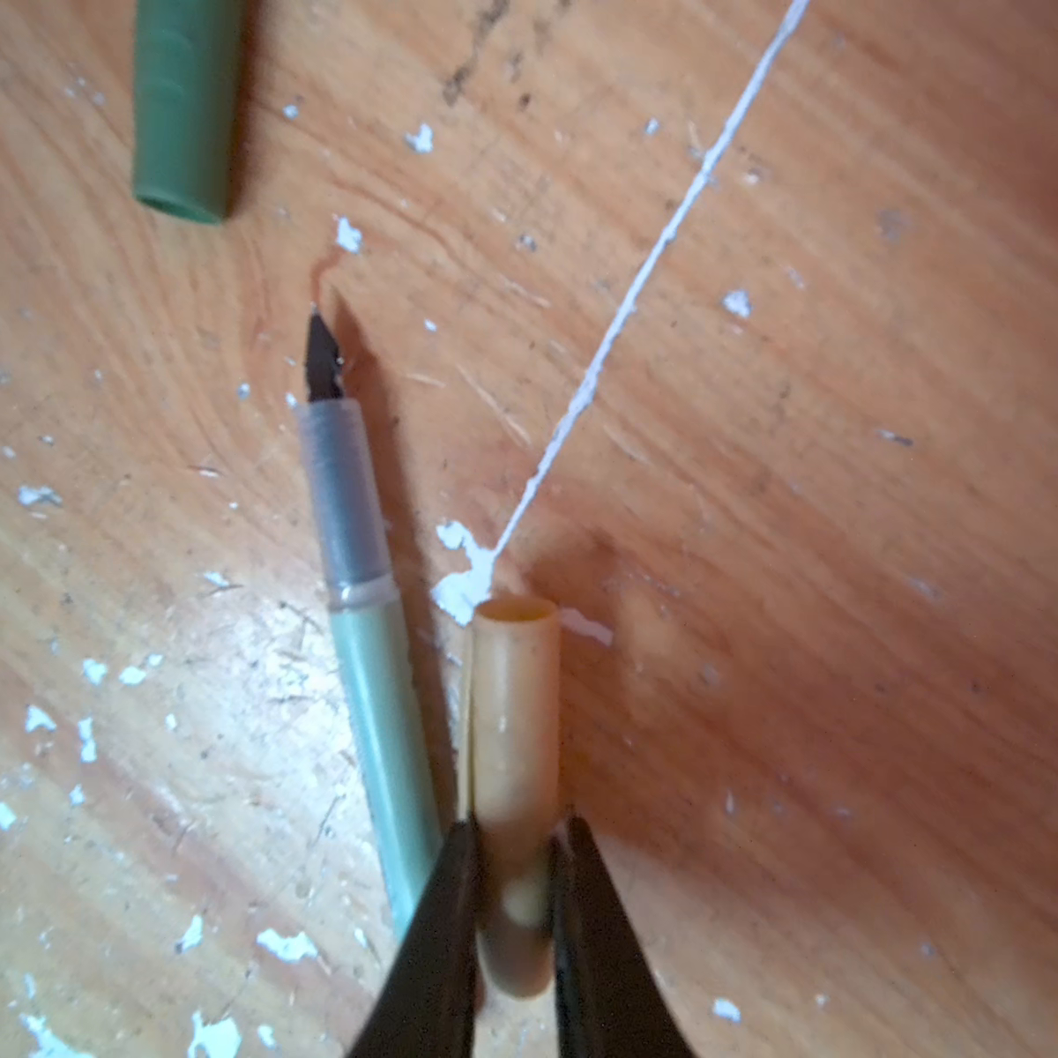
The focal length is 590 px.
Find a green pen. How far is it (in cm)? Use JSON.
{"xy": [368, 626], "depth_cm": 9.3}
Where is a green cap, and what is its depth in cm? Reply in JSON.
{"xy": [210, 34], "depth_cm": 8.9}
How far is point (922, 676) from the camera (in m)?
0.09
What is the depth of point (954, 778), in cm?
9.3
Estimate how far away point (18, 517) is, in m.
0.11
